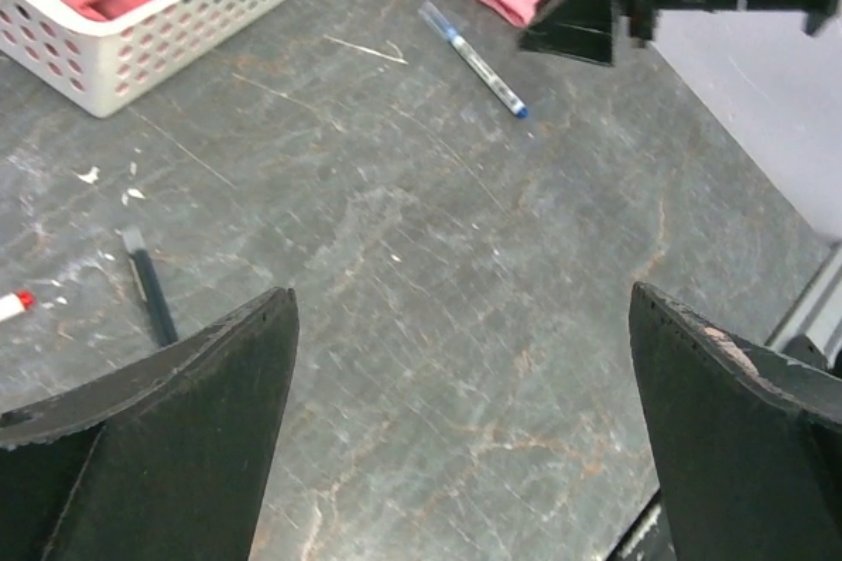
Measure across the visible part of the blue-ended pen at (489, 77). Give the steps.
Physical size ≈ 13.8 cm
Endpoints: (422, 5), (526, 117)
Apparent size = √((526 − 422)² + (117 − 5)²) = 153 px
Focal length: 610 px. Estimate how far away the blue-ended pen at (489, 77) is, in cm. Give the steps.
Distance from the camera = focal length × physical size ÷ apparent size = 610 × 13.8 ÷ 153 = 55.0 cm
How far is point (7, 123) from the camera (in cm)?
33.4
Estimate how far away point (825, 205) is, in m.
0.692
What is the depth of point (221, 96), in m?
0.406
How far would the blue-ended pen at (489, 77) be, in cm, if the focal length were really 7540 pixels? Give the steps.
Distance from the camera = focal length × physical size ÷ apparent size = 7540 × 13.8 ÷ 153 = 680.1 cm
